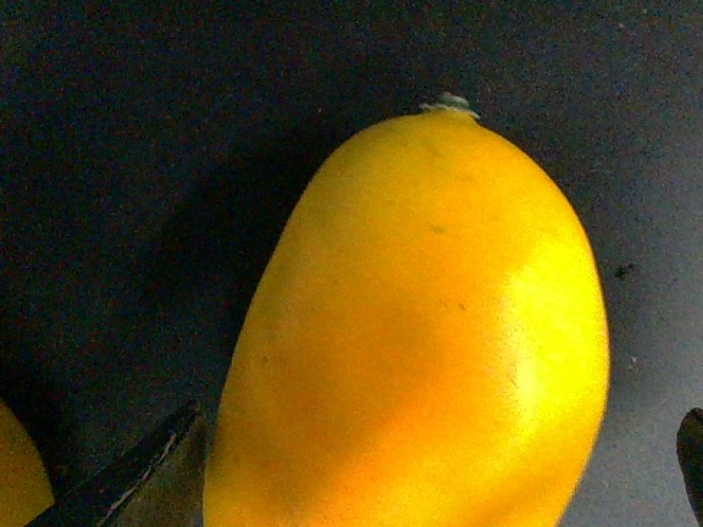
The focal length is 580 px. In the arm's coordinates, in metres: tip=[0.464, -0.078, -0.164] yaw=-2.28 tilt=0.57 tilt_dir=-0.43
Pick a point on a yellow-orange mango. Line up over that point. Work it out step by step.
Yellow-orange mango: pixel (409, 363)
Going straight down, the gripper lands at: (440, 426)
Error right in the image ≈ -0.003 m
Error up in the image ≈ 0.014 m
Image right, in the arm's axes = (cos(yaw), sin(yaw)) = (cos(-2.28), sin(-2.28)) = (-0.651, -0.759)
Image up, in the arm's axes = (-sin(yaw), cos(yaw)) = (0.759, -0.651)
Move = error right × image right + error up × image up = -0.003 × (-0.651, -0.759) + 0.014 × (0.759, -0.651) = (0.013, -0.007) m
Goal = tip + move = (0.464, -0.078) + (0.013, -0.007) = (0.477, -0.085) m
Length of the move = √(0.013² + (-0.007)²) = 0.015 m
Already lined up (within 0.02 m)? 0.015 < 0.02, so yes
